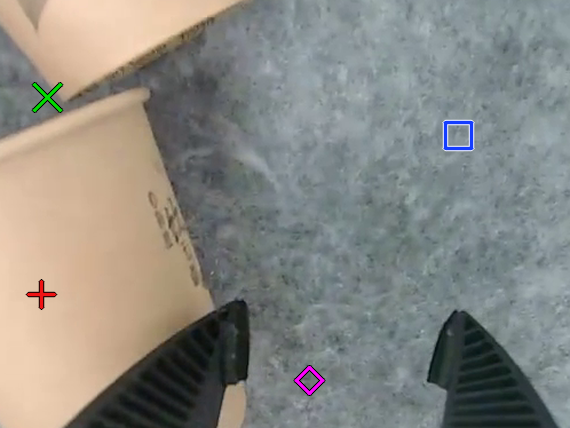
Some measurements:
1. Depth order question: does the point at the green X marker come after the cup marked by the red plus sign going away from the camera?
Yes
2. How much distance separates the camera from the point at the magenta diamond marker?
17.4 cm
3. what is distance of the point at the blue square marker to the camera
16.9 cm
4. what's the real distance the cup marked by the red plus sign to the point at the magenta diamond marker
10.2 cm
